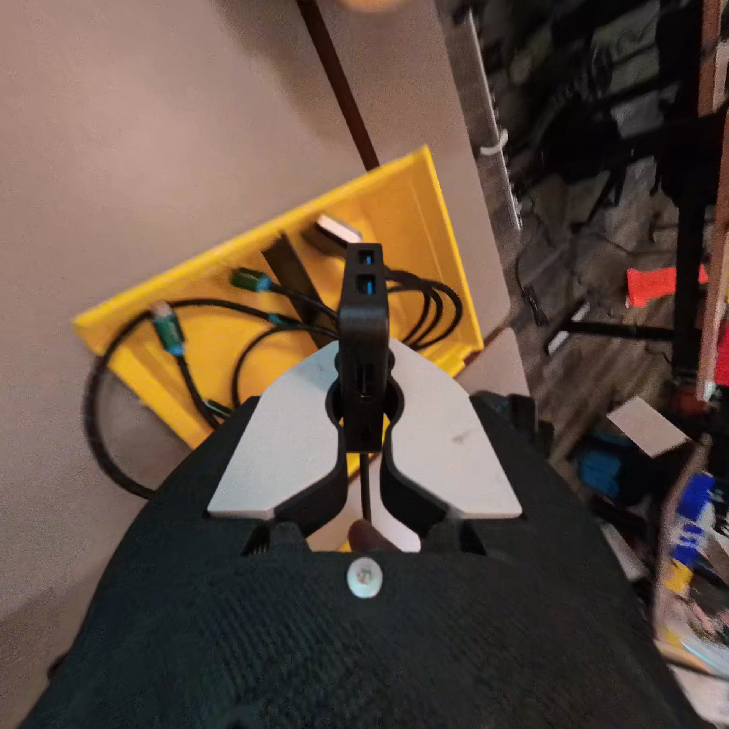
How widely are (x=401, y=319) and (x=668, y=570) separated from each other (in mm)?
3851

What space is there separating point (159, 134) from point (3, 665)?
45.2 cm

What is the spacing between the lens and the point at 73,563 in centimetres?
26.5

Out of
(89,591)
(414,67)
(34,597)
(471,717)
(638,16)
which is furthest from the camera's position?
(638,16)

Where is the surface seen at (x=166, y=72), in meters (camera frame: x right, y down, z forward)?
(-0.153, -0.226, 0.237)

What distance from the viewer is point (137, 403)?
0.268 m

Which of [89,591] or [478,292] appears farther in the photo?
[478,292]

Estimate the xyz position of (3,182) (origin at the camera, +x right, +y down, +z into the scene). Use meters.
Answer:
(-0.240, -0.121, 0.203)

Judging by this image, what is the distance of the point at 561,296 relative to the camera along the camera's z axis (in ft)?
6.629

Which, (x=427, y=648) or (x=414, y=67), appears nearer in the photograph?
(x=427, y=648)

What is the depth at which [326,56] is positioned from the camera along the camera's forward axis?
0.298 m

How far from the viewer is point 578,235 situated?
198.0 cm

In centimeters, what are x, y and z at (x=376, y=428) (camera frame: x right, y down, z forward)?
(0.4, 2.2, 10.4)

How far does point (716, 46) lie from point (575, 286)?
4.584 ft

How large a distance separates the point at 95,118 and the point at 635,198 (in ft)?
10.747

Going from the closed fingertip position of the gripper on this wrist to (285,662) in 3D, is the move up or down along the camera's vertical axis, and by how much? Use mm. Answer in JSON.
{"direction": "down", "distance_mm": 48}

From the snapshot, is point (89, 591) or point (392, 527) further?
point (392, 527)

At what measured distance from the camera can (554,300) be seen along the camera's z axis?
1.976 meters

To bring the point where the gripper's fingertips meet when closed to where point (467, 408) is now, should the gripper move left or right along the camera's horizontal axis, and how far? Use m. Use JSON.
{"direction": "right", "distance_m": 0.030}

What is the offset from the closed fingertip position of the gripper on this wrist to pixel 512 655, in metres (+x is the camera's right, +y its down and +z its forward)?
(0.020, 0.048, -0.102)

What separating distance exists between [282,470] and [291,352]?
267 mm

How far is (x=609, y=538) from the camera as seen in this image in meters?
2.905

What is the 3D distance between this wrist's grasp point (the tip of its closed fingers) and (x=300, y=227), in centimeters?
16.0

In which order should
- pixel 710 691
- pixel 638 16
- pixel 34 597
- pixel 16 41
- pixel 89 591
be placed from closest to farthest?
pixel 16 41, pixel 34 597, pixel 89 591, pixel 710 691, pixel 638 16

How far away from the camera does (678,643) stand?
3.185 m

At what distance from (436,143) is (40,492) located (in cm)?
53.7

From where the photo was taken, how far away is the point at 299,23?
0.918ft
